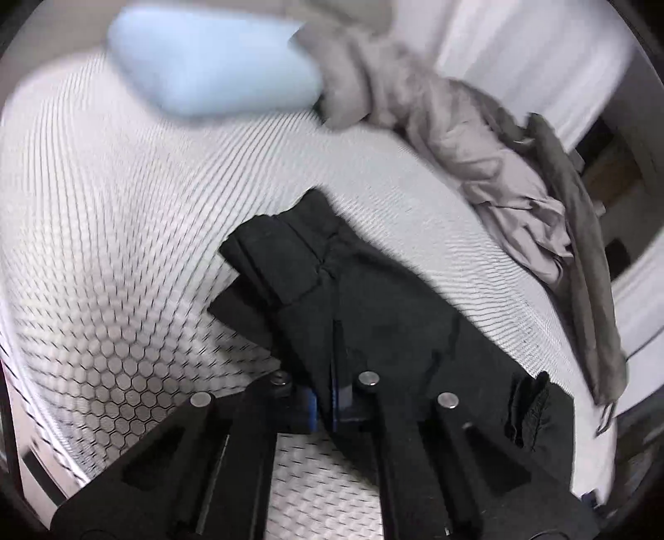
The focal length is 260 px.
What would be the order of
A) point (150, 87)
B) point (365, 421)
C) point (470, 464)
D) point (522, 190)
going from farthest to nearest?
point (522, 190) → point (150, 87) → point (365, 421) → point (470, 464)

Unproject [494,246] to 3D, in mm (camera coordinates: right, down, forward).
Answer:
(415, -56, 534)

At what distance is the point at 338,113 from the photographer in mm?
479

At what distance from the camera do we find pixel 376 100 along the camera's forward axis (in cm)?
49.0

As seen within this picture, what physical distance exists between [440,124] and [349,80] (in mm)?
268

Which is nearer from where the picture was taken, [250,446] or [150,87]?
[250,446]

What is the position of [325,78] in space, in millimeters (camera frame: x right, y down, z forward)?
(-1, -415, 446)

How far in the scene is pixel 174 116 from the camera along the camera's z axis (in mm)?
315

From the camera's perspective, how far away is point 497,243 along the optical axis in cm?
55.2

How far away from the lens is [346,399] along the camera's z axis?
0.076m

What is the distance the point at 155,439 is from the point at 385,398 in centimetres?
7.1

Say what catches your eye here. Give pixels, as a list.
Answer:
- black pants (373,315)

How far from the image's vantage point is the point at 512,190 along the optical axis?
52.4cm

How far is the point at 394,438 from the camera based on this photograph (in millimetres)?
55

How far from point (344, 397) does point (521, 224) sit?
0.688 metres

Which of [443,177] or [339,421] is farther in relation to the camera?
[443,177]

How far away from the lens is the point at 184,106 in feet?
1.002

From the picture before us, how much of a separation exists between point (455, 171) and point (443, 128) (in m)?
0.125
